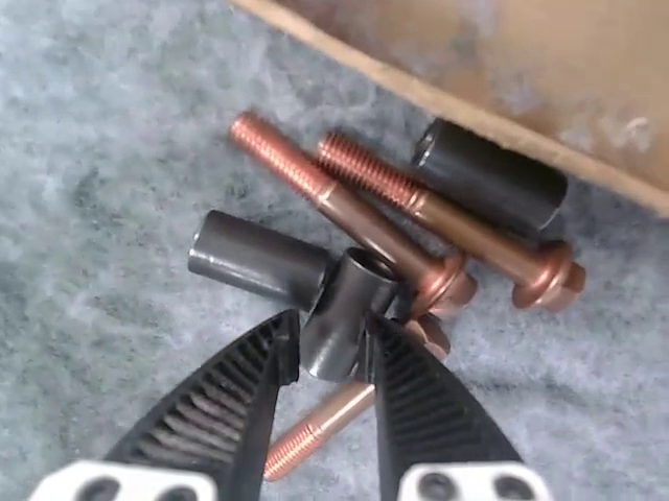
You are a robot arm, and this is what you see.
Prompt: What's the range from the camera to point 322,292?
A. 13cm B. 9cm
Response: A

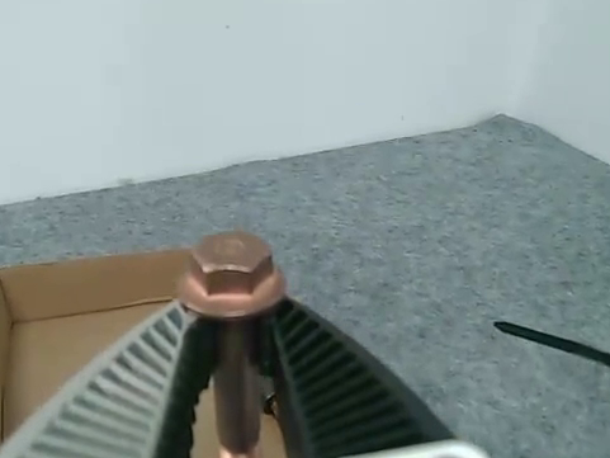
Prompt: What's the range from the camera to the bolt at 233,278?
A. 11cm B. 20cm
Response: A

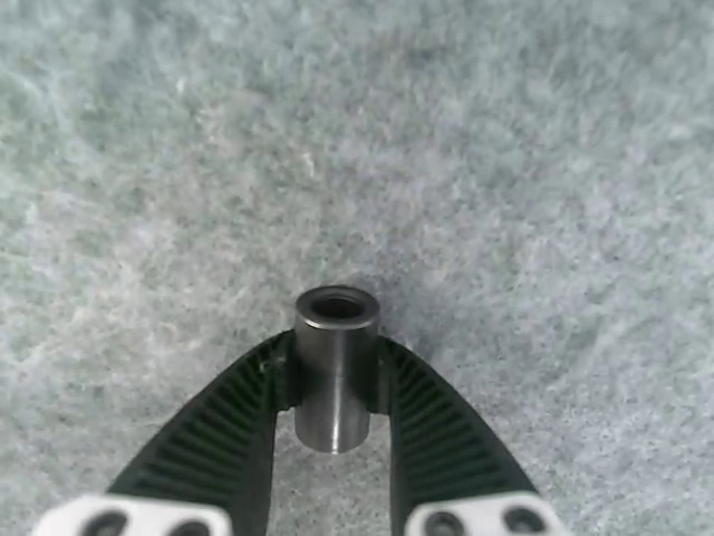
Prompt: What's the range from the camera to point 41,325?
A. 13cm B. 27cm
Response: A

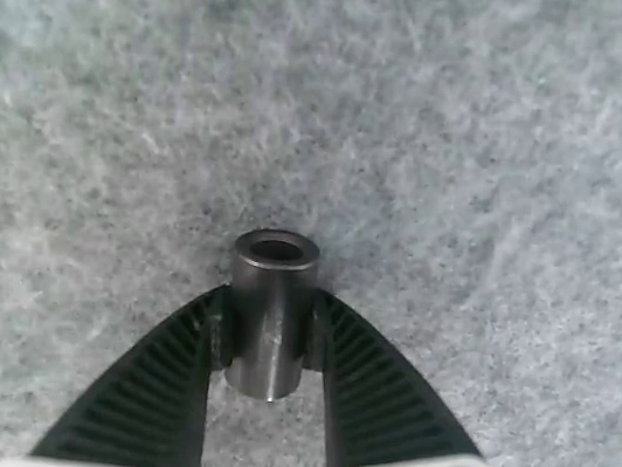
Prompt: What's the range from the camera to the dark sleeve at 271,308?
A. 5cm B. 11cm
Response: B

